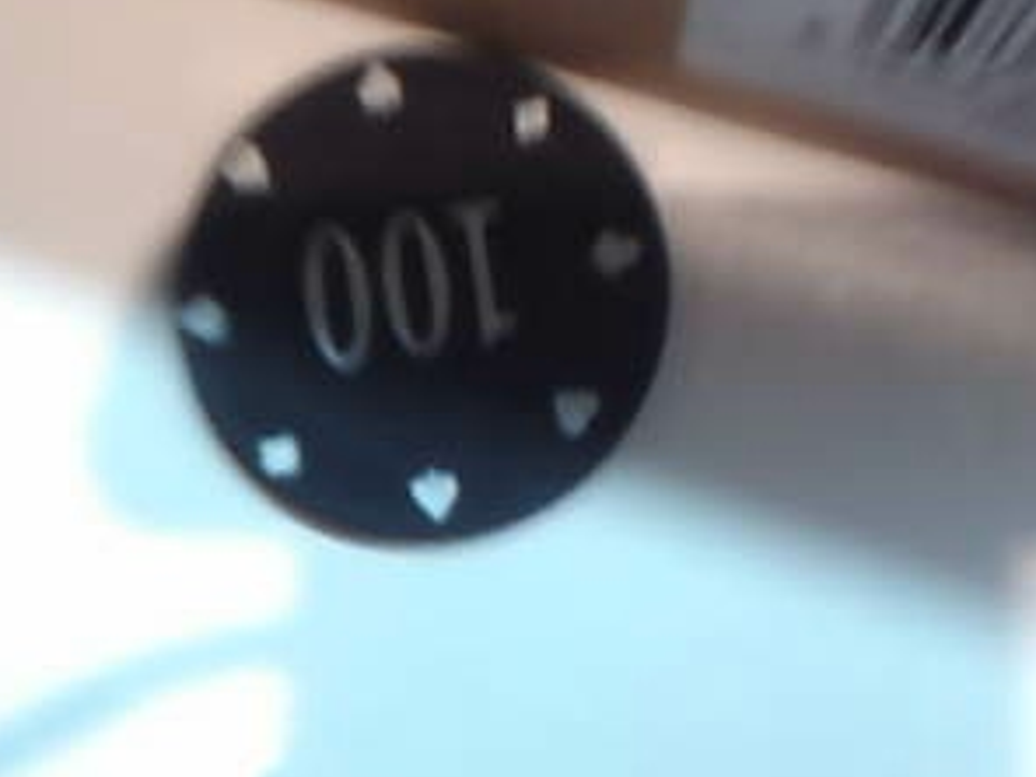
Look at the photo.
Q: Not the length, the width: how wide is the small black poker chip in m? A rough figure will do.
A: About 0.04 metres
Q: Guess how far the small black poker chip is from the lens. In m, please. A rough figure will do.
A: About 0.12 metres
